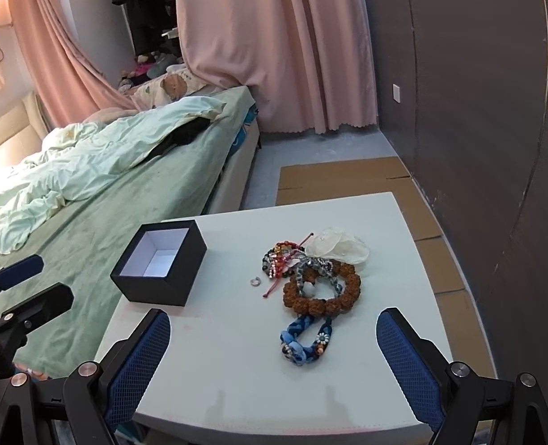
How do the point at [454, 173] and the point at [112, 104] compare, which is closer to the camera? The point at [454, 173].
ok so the point at [118, 112] and the point at [220, 210], which one is further away from the camera in this shot The point at [118, 112].
From the camera, how far is the point at [146, 246] (cm)? 42.1 centimeters.
Quick one: depth of the point at [217, 404] (cm)? 23.1 centimeters.
I need to know if the point at [208, 55] is closer than 180 centimeters to the camera. Yep.
Say how far the point at [454, 173] is from the point at [118, 112]. I need it in cm. 192.8 centimeters.
